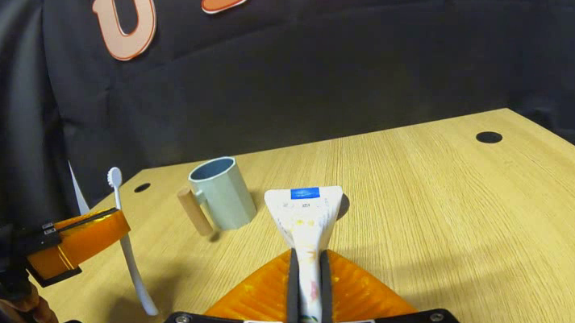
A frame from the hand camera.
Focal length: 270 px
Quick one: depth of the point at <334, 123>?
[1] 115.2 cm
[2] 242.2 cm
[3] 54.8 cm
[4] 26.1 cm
[3] 54.8 cm
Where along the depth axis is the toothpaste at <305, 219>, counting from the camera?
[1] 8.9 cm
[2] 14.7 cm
[2] 14.7 cm
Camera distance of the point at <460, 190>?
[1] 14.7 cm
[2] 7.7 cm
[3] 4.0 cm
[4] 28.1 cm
[4] 28.1 cm
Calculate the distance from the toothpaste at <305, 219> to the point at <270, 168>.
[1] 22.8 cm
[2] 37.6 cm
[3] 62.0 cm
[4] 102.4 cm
[2] 37.6 cm
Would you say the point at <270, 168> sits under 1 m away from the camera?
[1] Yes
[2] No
[1] Yes
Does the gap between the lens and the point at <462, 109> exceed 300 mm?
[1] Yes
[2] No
[1] Yes
